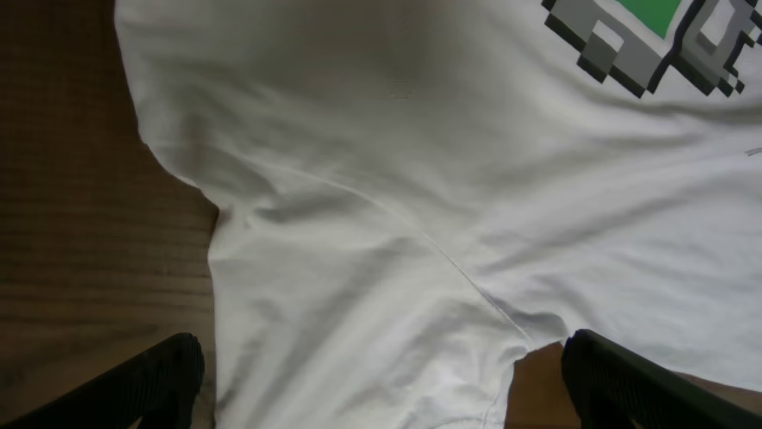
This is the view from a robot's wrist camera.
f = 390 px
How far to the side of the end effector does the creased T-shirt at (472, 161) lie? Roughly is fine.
Should be 4 cm to the right.
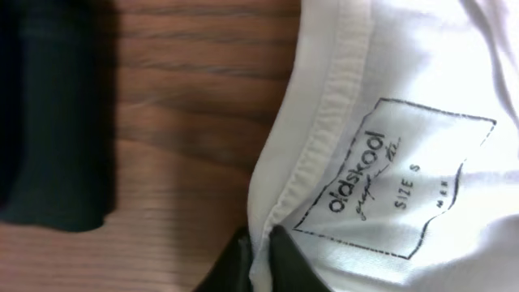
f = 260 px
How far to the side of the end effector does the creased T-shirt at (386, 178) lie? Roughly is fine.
Should be 4 cm to the right.
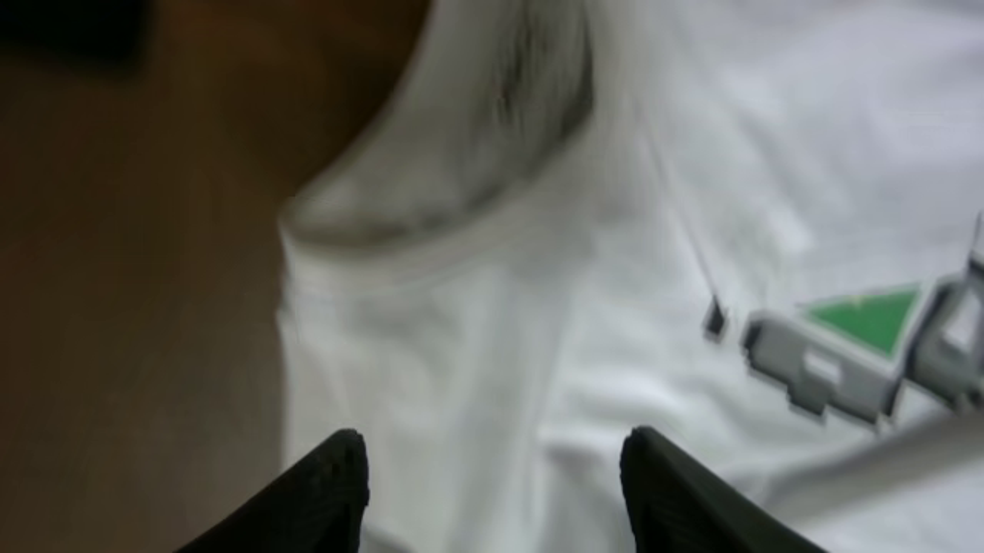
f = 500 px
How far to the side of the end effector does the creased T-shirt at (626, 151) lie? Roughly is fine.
Should be 5 cm to the right.
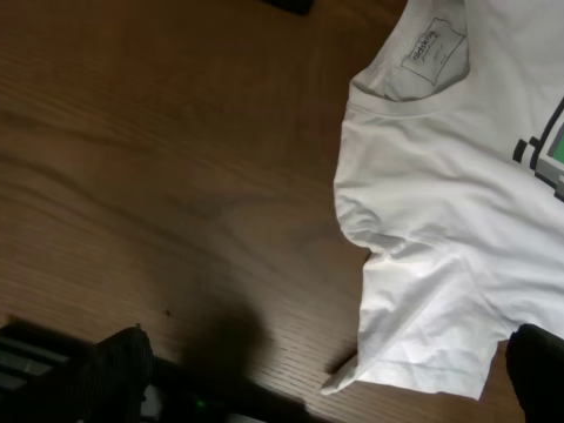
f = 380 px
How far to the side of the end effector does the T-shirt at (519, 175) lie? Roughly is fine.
Should be 18 cm to the right.
